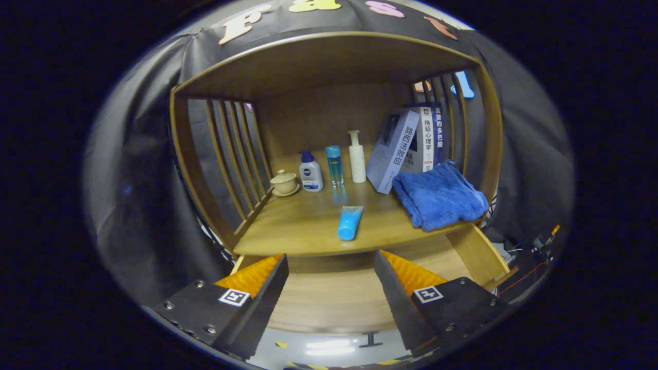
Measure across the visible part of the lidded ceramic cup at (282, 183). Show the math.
Real size ≈ 8.4 cm
Edges: (271, 186), (297, 179)
Size in the image = √((297 − 271)² + (186 − 179)²) = 27 px
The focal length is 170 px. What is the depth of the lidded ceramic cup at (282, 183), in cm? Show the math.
Depth = focal length × real size / size in the image = 170 × 8.4 / 27 = 52.9 cm
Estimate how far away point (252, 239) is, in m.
0.321
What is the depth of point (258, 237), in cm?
32.8
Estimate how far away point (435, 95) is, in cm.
31.5
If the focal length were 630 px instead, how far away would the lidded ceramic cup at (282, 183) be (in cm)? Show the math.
Depth = focal length × real size / size in the image = 630 × 8.4 / 27 = 196.0 cm
